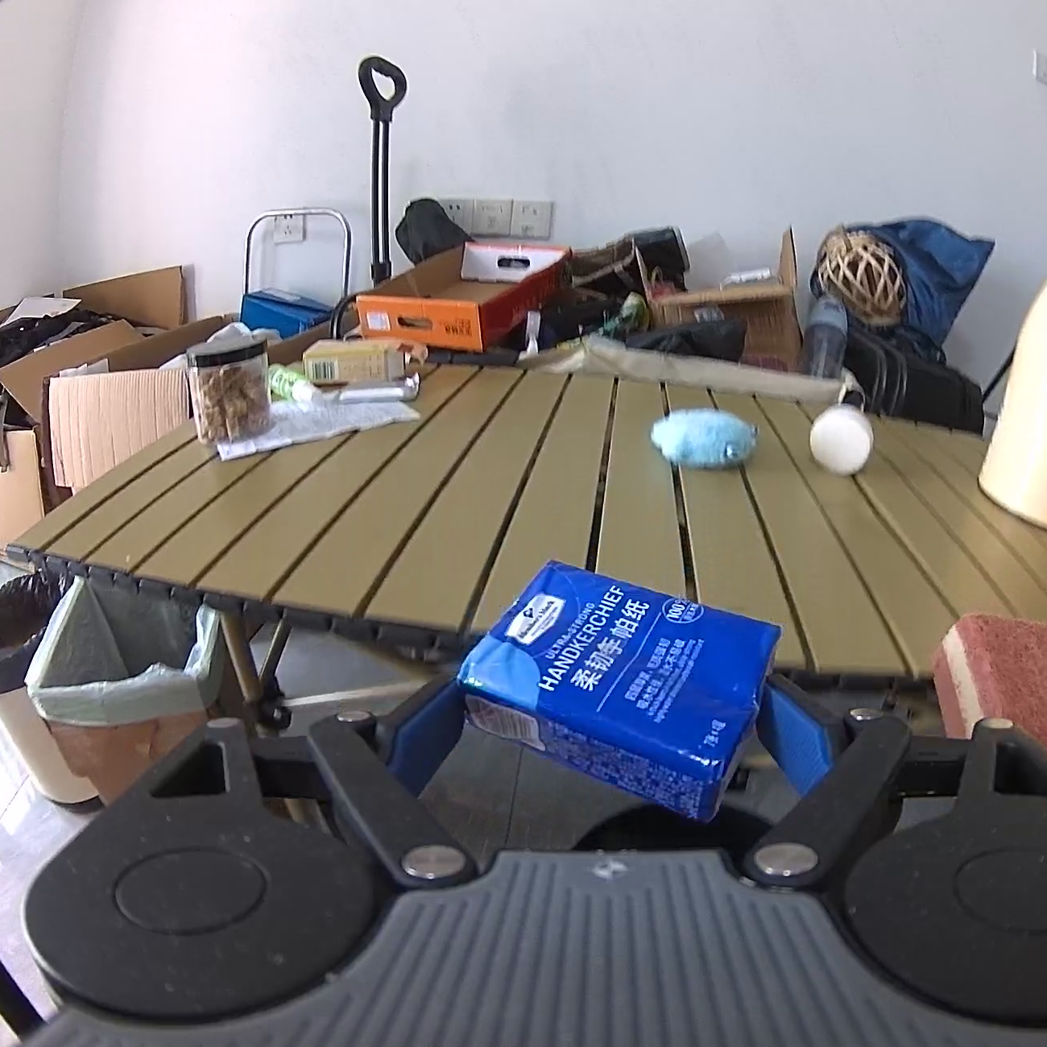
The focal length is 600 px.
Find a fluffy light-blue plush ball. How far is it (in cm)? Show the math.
Pixel: (698, 437)
Edge pixels: (651, 438), (756, 438)
Size in the image = 756 - 651 = 105 px
Real size ≈ 9.3 cm
Distance from the camera = focal length * real size / size in the image = 600 * 9.3 / 105 = 53.1 cm
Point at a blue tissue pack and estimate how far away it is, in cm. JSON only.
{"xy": [640, 689], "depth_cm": 13.1}
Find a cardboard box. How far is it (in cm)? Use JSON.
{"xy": [457, 307], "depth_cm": 76.6}
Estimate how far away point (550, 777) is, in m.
0.796
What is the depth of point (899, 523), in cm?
46.4
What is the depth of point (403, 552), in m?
0.355
